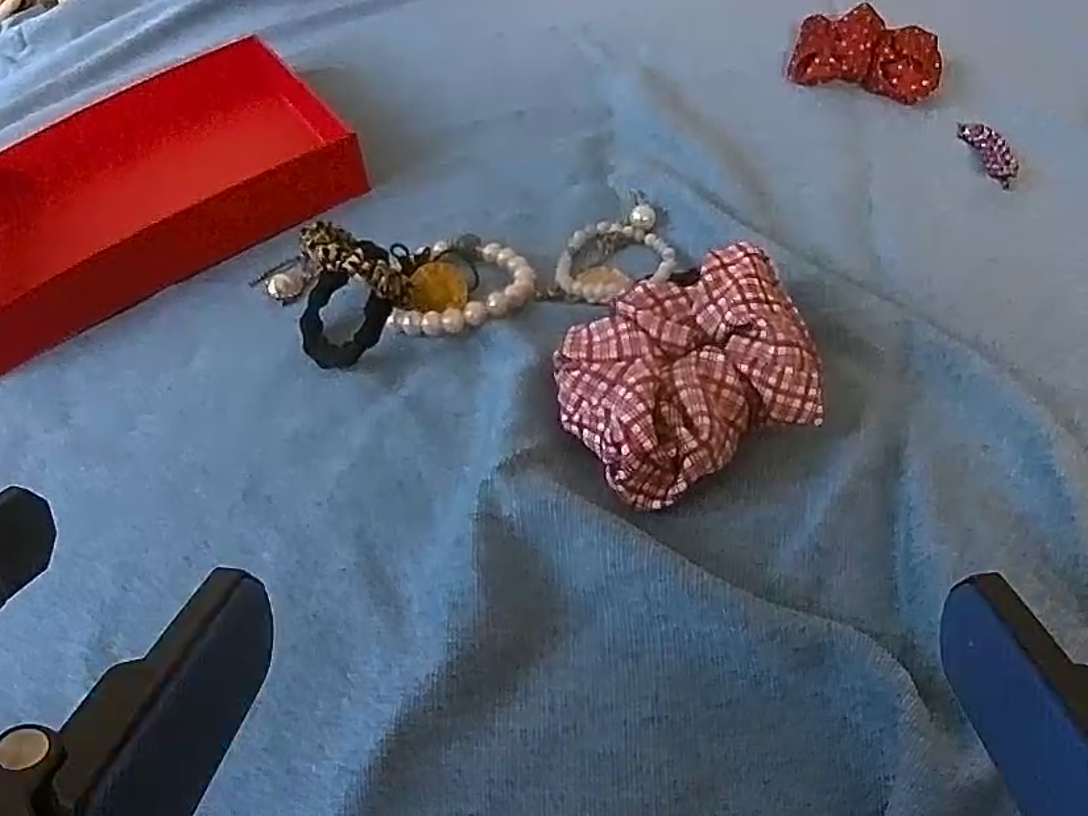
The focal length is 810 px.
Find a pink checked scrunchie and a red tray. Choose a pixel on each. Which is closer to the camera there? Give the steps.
Pink checked scrunchie: pixel (661, 388), depth ~ 24.5 cm
Red tray: pixel (222, 149), depth ~ 47.0 cm
Compare the depths: 24.5 < 47.0
Closer to the camera: pink checked scrunchie
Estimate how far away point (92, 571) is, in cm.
24.8
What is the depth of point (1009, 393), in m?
0.260
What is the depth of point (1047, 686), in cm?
7.6
